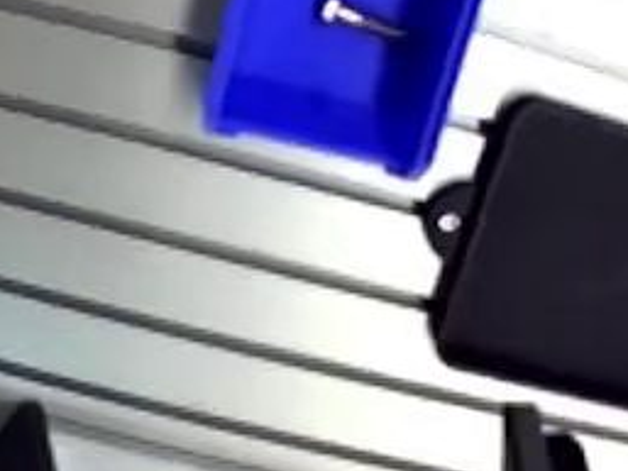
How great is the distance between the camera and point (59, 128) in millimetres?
473

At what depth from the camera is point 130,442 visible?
0.52m

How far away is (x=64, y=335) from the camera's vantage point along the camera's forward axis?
50.8 centimetres

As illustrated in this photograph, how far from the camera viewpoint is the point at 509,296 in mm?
487

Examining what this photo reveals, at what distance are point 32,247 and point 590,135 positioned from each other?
0.30 metres

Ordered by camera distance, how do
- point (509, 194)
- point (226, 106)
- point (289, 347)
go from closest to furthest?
point (226, 106), point (509, 194), point (289, 347)

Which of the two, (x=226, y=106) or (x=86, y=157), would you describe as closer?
(x=226, y=106)

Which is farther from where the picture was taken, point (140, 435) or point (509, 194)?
point (140, 435)

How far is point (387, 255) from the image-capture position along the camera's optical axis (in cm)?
48.9

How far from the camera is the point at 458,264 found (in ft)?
1.55

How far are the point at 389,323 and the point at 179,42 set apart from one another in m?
0.18

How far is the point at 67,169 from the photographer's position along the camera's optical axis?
479 millimetres

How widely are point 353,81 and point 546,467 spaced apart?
0.34m

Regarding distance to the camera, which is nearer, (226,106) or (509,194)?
(226,106)

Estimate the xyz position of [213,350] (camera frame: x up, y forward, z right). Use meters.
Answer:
(-0.062, 0.508, -0.055)

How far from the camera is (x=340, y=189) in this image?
0.48 metres

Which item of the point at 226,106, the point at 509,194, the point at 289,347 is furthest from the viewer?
the point at 289,347

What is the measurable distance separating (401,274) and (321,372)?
2.82 inches

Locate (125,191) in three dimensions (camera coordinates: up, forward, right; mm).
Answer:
(23, 482, -98)

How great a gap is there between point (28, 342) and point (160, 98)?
0.519 feet

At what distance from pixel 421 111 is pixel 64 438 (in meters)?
0.28

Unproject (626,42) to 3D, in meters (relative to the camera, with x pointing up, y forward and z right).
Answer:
(0.100, 0.450, 0.156)

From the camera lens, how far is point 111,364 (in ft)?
1.68
